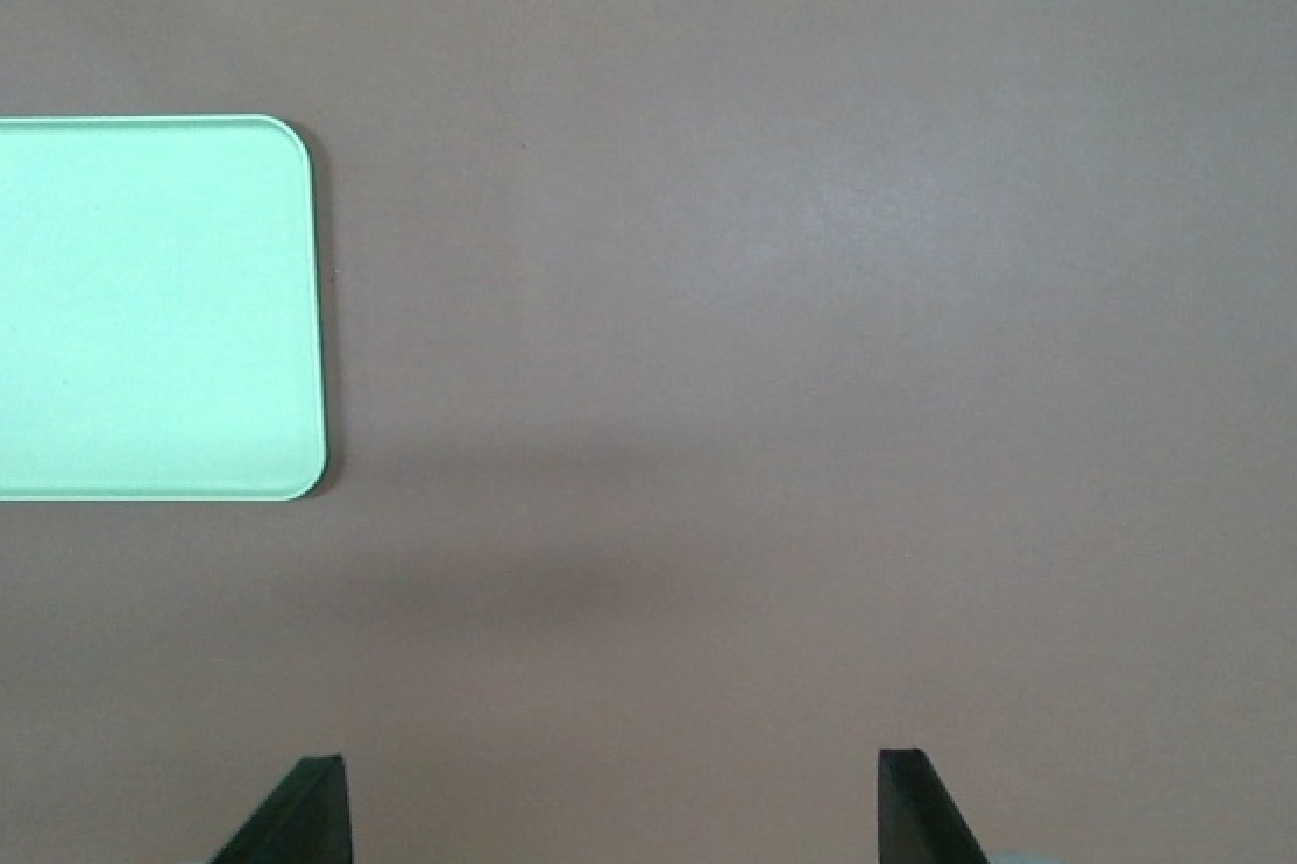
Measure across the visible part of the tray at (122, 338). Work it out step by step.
Real span ≈ 26.5 cm
Edges: (124, 119), (124, 497)
Span in pixels = 497 − 119 = 378 px
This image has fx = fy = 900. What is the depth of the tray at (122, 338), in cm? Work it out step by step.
Depth = focal length × real span ÷ span in pixels = 900 × 26.5 ÷ 378 = 63.1 cm
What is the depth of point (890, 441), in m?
0.628
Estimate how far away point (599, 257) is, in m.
0.618
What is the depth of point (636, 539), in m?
0.645
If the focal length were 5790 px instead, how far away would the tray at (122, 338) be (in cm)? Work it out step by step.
Depth = focal length × real span ÷ span in pixels = 5790 × 26.5 ÷ 378 = 405.9 cm
